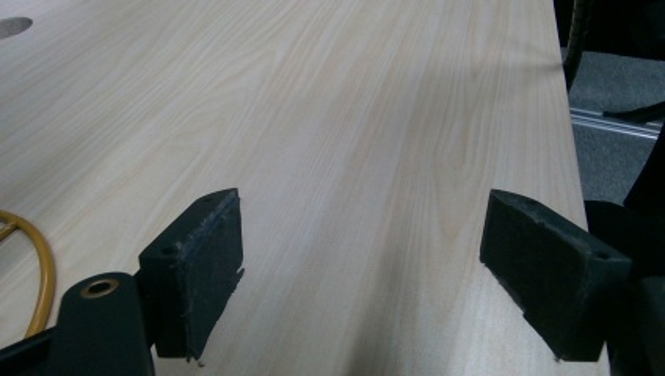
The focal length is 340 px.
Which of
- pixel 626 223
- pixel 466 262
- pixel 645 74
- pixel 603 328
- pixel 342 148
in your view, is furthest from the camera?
pixel 645 74

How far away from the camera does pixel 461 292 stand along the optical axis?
6.32 inches

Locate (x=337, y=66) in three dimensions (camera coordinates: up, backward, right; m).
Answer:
(0.100, -0.281, 0.004)

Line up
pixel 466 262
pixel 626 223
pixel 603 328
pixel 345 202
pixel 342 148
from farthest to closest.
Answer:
pixel 626 223, pixel 342 148, pixel 345 202, pixel 466 262, pixel 603 328

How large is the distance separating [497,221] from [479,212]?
10.4 cm

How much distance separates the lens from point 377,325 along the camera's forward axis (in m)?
0.152

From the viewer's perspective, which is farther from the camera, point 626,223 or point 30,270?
point 626,223

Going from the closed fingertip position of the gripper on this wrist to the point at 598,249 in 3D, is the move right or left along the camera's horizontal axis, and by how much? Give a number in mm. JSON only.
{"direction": "right", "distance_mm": 42}

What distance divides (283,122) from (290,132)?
0.46 inches

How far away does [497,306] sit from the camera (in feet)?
0.512

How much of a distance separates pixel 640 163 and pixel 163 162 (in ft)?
4.911

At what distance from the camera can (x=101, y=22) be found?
343 mm

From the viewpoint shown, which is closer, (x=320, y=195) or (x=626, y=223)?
(x=320, y=195)

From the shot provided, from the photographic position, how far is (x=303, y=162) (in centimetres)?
21.4

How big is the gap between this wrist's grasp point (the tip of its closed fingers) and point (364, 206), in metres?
0.080

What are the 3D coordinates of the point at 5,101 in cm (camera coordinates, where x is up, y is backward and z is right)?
(6.8, -26.2, -25.3)

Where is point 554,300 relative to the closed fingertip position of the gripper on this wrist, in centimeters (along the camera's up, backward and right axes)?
(-1.7, 4.1, 3.8)

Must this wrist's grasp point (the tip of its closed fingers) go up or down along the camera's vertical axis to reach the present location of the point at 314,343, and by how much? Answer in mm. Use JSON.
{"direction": "down", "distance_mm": 60}

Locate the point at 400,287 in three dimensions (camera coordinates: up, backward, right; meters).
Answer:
(-0.047, -0.162, 0.032)

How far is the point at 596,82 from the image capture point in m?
1.443

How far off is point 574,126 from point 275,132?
1433 millimetres

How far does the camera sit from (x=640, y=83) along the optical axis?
143.1 centimetres

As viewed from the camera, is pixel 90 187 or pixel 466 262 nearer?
pixel 466 262

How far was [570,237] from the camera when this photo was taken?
70mm

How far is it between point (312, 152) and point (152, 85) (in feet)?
0.499

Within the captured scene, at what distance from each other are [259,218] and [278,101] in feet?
0.343

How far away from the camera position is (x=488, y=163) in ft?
0.691
